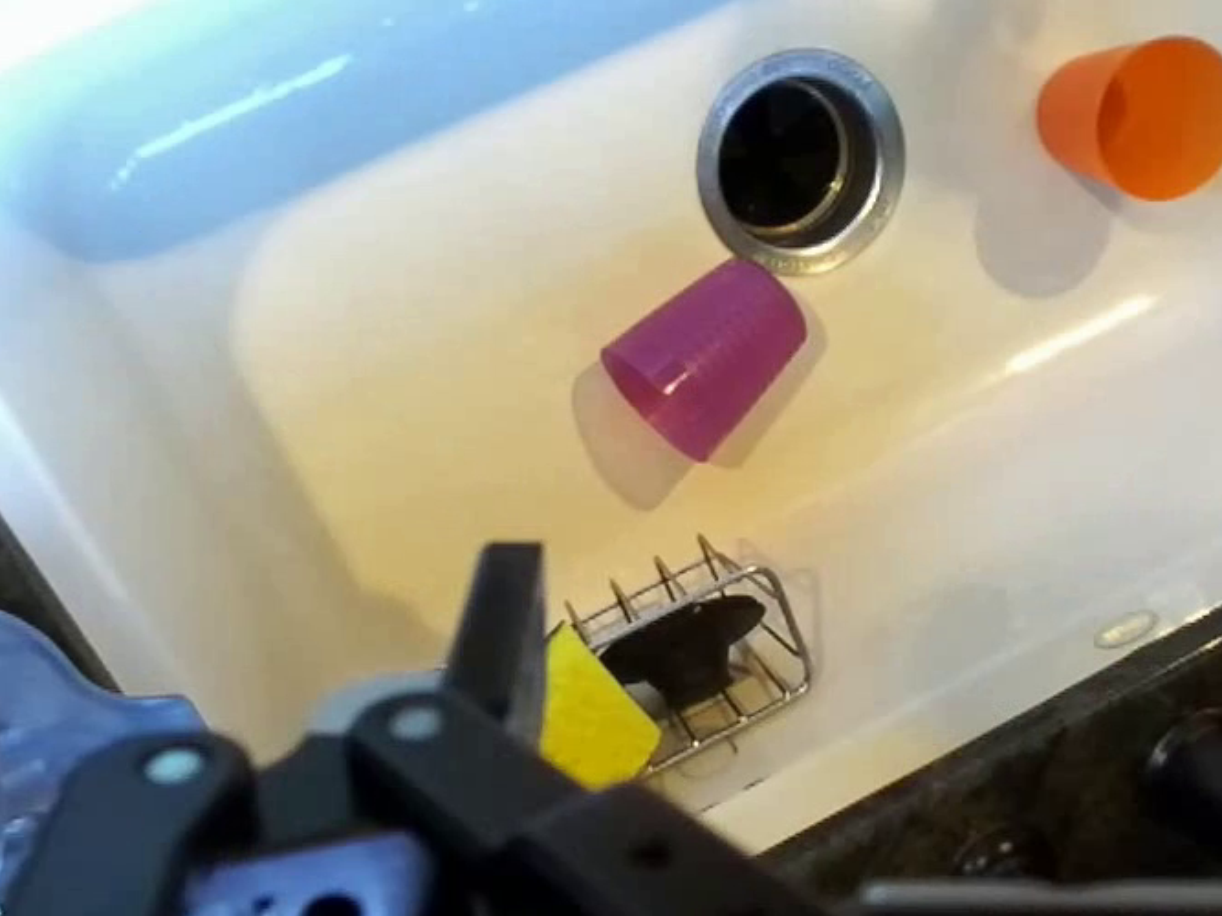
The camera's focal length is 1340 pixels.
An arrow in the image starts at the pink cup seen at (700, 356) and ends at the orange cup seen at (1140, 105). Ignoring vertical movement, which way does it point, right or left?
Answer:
Right
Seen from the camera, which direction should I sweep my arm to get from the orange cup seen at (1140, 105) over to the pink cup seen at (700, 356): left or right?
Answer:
Left
